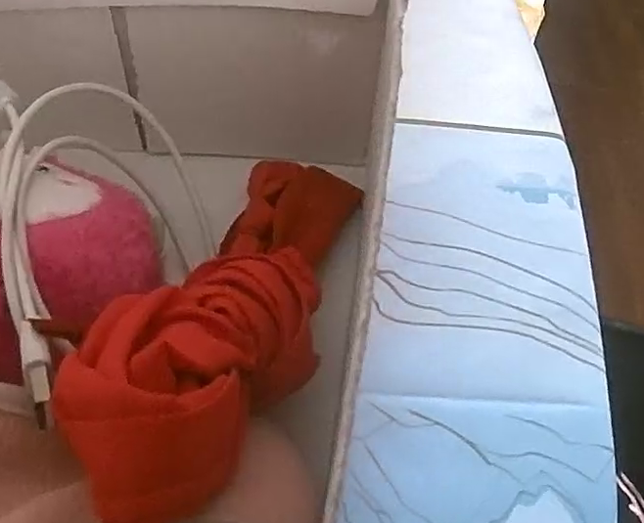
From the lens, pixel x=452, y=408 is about 249 mm away.
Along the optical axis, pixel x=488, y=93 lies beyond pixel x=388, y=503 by 129 mm.
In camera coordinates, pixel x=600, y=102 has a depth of 1510 mm.
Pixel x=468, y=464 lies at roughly 236 mm from the camera.
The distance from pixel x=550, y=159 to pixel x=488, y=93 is 51 mm.
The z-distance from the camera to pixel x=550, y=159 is 328 mm.
